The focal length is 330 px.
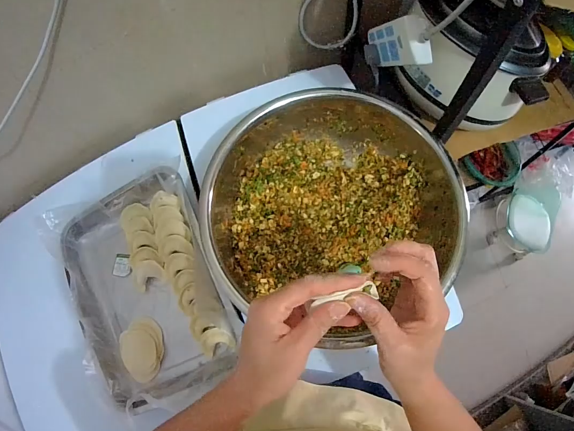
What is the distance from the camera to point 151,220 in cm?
52.6

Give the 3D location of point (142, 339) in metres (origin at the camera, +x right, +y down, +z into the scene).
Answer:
(-0.237, 0.195, 0.471)

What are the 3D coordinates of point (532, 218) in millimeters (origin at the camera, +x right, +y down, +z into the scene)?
(1091, -16, 1175)

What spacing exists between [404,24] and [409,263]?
1.112ft

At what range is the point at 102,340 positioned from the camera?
0.456 m

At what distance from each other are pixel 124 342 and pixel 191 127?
1.302ft

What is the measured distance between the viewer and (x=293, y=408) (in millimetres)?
351

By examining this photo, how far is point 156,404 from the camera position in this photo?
1.328 ft

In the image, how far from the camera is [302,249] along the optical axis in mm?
480

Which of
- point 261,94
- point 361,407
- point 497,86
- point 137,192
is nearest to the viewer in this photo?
point 361,407

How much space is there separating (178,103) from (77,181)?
25.2 centimetres

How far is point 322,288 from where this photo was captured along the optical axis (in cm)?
24.0

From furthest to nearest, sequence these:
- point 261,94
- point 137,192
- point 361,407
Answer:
1. point 261,94
2. point 137,192
3. point 361,407

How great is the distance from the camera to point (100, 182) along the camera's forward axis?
545 mm

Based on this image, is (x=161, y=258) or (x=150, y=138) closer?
(x=161, y=258)

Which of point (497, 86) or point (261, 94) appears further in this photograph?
point (261, 94)

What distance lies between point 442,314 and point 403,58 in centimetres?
36.5

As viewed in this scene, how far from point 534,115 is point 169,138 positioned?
76.1cm

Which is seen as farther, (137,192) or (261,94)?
(261,94)

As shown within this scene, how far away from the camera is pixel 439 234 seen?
0.437 m

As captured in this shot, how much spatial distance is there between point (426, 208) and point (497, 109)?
21.6 cm

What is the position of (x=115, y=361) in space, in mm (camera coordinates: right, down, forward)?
(-285, 232, 449)

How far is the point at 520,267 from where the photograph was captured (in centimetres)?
126.2
